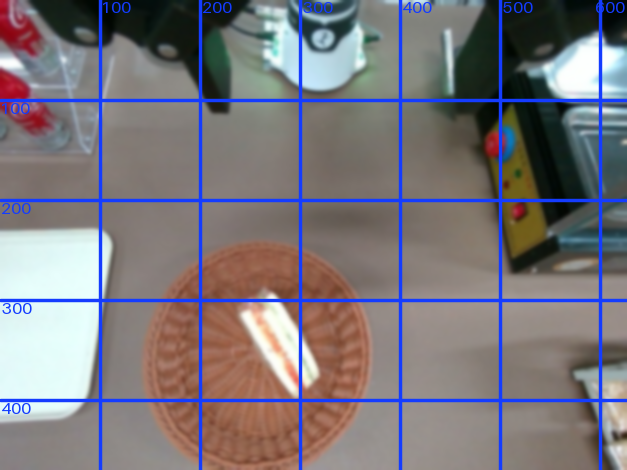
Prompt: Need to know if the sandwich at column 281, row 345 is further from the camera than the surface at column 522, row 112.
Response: nope

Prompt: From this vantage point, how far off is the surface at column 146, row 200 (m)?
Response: 0.623 m

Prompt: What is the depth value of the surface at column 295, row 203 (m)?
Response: 0.635 m

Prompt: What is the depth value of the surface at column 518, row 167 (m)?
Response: 0.581 m

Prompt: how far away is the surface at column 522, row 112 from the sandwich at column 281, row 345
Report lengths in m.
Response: 0.498 m

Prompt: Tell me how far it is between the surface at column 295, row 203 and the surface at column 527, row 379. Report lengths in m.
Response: 0.437 m

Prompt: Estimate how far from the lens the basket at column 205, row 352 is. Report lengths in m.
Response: 0.525 m

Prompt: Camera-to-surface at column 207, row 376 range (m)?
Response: 0.512 m

